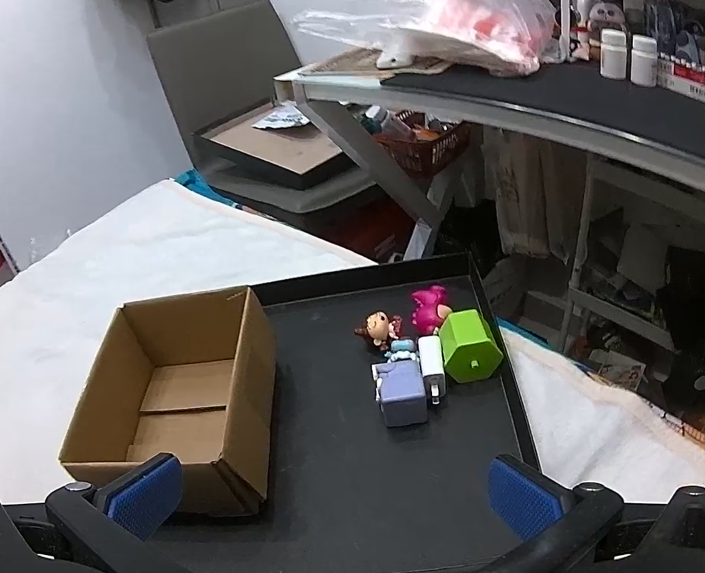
Pixel x=643, y=561 is at a depth of 5.3 centimeters.
Seen from the camera, of pixel x=129, y=91 and pixel x=253, y=410 the further one is pixel x=129, y=91.
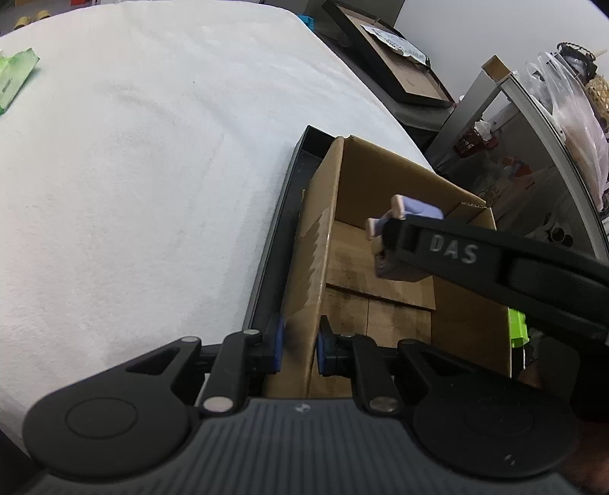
Pixel x=234, y=75 is at a depth of 29.5 centimeters.
Seen from the camera, of pixel x=59, y=244 and pixel x=243, y=42 the further one is pixel x=243, y=42.
